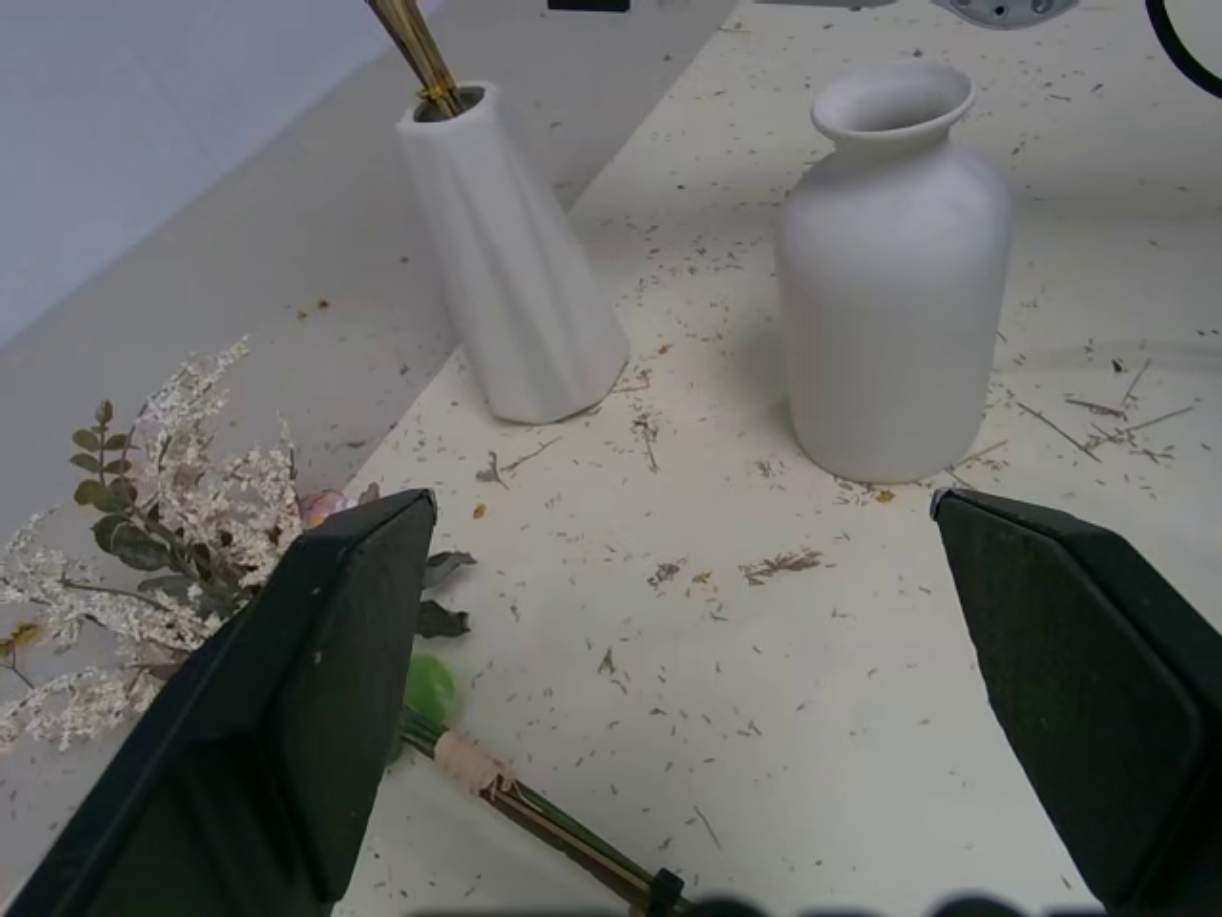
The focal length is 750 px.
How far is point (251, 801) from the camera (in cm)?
6.1
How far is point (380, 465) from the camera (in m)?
0.37
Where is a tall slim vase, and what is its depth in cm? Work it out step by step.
Position in the image: (545, 342)
Edge pixels: (444, 121), (576, 411)
Span in pixels = √((576 - 444)² + (411 - 121)²) = 319 px
Actual span ≈ 13.5 cm
Distance = focal length · actual span / span in pixels = 750 · 13.5 / 319 = 31.7 cm
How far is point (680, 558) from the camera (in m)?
0.29
